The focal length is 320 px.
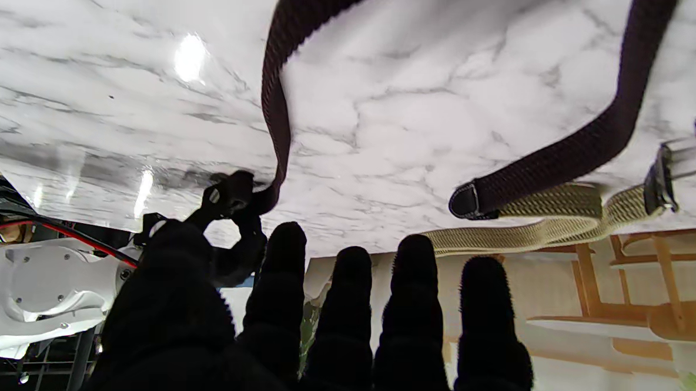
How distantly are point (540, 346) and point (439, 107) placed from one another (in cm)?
52.2

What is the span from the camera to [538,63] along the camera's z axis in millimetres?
169

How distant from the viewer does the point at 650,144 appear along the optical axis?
23.3 cm

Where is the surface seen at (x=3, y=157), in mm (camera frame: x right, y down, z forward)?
(-419, -48, 364)

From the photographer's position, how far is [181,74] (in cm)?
19.7

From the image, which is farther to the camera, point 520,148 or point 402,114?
point 520,148

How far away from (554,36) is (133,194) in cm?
53.7

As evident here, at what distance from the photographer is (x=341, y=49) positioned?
6.67 inches

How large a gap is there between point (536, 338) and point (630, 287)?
15.7 cm

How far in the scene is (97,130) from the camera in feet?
0.912

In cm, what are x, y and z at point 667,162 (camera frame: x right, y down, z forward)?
(22.5, -2.3, 23.8)

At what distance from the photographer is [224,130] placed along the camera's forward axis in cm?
26.0

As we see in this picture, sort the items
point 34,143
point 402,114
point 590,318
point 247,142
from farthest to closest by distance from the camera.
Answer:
point 590,318, point 34,143, point 247,142, point 402,114

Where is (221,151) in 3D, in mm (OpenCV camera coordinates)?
(-121, -41, 301)

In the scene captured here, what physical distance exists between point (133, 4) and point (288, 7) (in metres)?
0.075

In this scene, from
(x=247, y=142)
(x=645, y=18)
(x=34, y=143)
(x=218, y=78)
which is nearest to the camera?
(x=645, y=18)

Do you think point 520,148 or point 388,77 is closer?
point 388,77

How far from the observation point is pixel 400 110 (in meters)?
0.218

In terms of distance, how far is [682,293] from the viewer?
46.3cm

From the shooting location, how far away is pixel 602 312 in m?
0.510

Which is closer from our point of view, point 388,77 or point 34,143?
point 388,77

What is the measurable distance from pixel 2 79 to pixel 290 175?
23.4 centimetres

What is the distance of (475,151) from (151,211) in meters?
0.561
